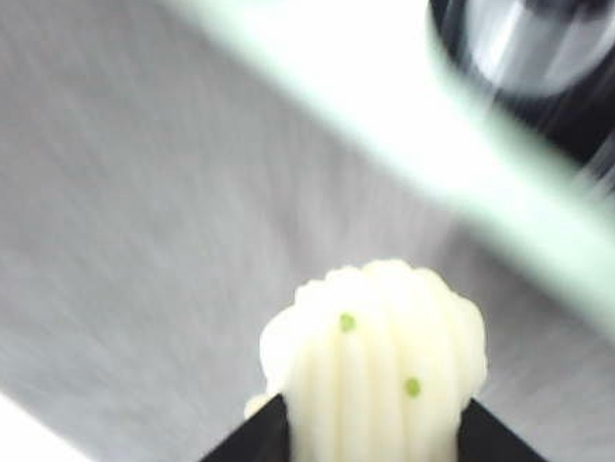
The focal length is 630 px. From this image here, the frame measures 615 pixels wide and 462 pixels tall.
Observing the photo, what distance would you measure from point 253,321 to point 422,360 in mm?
127

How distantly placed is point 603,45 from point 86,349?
193 mm

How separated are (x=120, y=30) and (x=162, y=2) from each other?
1.8 centimetres

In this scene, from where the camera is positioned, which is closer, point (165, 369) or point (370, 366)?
point (370, 366)

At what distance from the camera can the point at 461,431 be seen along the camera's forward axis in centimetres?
10.0

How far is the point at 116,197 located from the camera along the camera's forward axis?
0.758 ft

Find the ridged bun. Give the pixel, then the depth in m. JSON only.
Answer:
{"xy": [371, 447], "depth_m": 0.100}

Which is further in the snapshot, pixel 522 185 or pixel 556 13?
pixel 522 185

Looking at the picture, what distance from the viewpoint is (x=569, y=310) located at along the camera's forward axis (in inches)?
8.04

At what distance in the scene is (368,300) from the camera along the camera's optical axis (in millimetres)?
110

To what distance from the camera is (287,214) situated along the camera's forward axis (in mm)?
221

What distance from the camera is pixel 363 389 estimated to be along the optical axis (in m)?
0.102

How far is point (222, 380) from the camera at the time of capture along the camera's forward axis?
0.744 feet

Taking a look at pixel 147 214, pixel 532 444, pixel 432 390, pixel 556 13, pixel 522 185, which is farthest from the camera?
pixel 147 214

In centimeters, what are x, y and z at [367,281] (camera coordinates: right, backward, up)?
(1.1, -11.4, -0.9)

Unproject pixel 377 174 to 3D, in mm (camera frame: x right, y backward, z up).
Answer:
(24, -214, 19)

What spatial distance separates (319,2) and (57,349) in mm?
156

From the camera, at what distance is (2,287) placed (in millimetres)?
240
